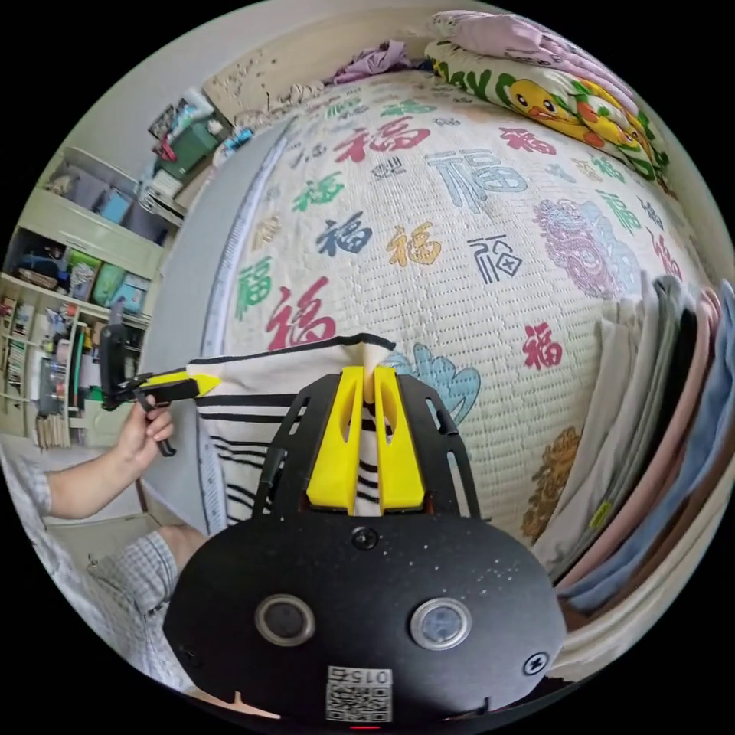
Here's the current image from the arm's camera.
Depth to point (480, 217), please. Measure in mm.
Approx. 226 mm
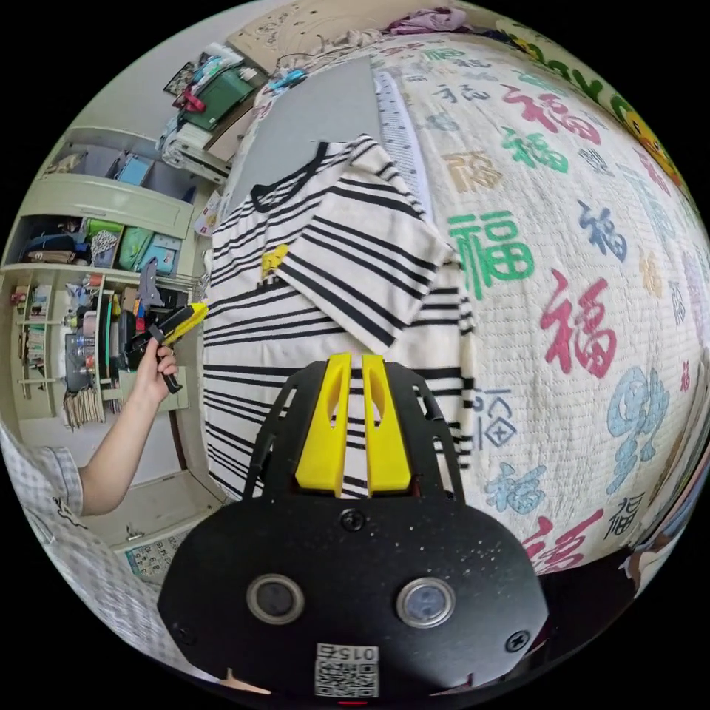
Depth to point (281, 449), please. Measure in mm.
Approx. 67 mm
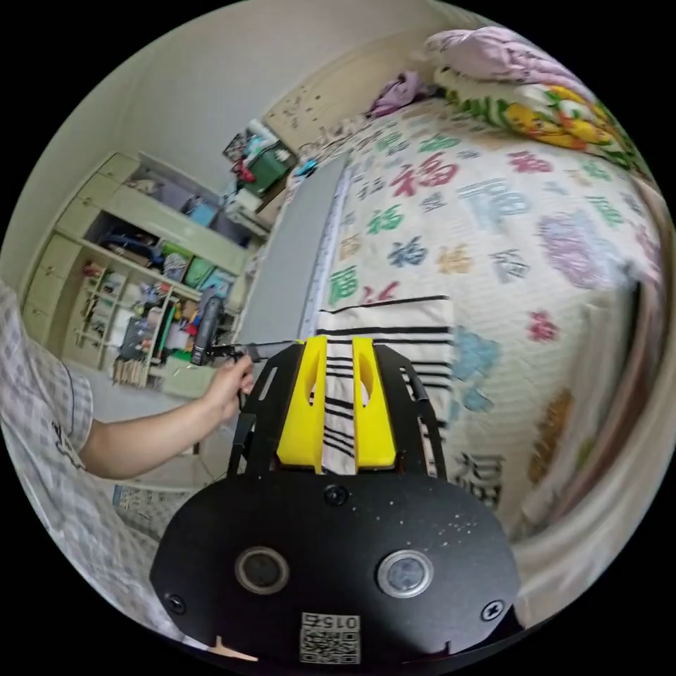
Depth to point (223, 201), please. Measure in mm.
Approx. 1611 mm
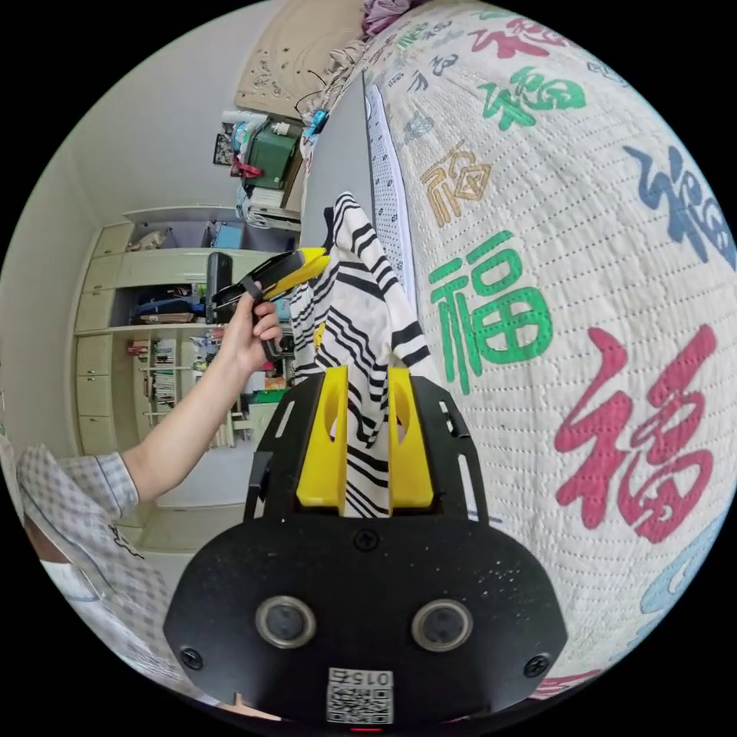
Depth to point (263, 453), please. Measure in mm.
Approx. 72 mm
